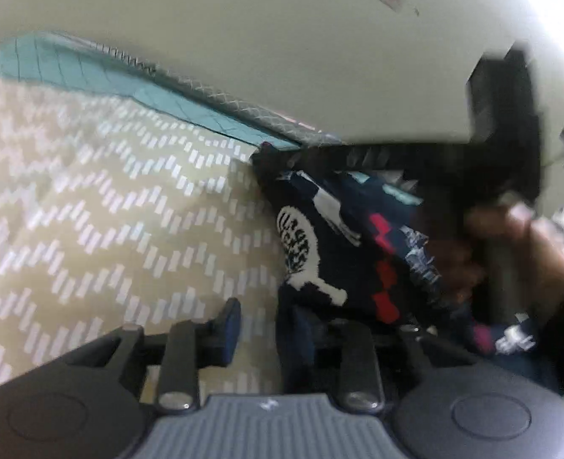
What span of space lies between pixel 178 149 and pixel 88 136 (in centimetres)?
6.9

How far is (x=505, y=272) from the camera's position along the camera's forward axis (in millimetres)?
146

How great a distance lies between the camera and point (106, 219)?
15.2cm

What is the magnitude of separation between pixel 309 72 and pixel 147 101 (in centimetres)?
18.5

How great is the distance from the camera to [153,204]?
0.17m

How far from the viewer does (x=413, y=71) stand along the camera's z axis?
0.33 m

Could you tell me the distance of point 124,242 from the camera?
149mm

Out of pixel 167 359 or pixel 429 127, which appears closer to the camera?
pixel 167 359

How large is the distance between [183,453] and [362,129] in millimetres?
401

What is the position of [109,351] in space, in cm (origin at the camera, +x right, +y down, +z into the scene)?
(-5.0, 3.5, 7.6)

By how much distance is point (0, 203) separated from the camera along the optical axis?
0.12m

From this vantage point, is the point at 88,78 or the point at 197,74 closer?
the point at 88,78

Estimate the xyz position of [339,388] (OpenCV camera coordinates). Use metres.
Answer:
(0.013, 0.035, 0.063)

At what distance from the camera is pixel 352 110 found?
0.37 meters

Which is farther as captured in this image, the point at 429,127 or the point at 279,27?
the point at 429,127

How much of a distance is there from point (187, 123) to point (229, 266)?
0.15 meters

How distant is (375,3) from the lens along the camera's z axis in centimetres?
26.9

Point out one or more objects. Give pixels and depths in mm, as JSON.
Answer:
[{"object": "wall", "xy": [260, 27], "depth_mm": 287}, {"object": "patterned cover", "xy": [70, 205], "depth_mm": 146}]
